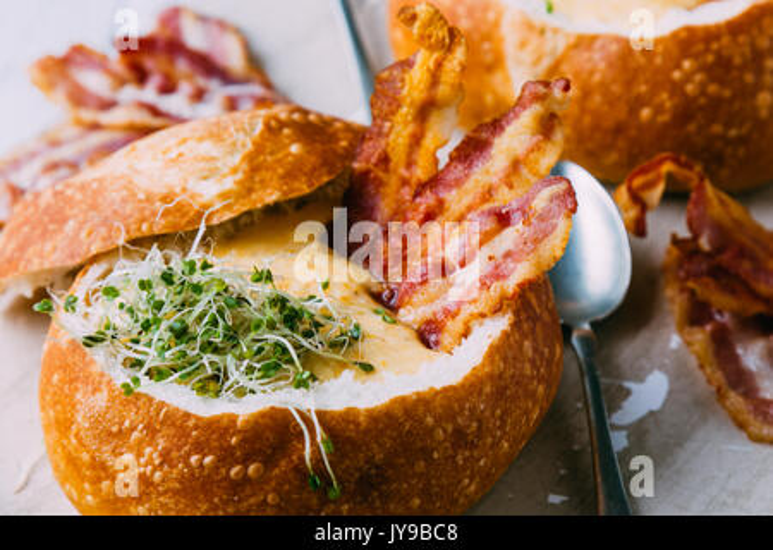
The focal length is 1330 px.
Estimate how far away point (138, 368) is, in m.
0.336
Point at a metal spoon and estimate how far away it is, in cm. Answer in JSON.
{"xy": [588, 303], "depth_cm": 41.4}
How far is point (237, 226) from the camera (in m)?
0.373
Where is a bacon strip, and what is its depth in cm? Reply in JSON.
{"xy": [158, 76], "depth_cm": 48.2}
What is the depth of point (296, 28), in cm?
51.2
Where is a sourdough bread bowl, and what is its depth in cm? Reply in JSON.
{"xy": [261, 440], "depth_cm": 32.6}
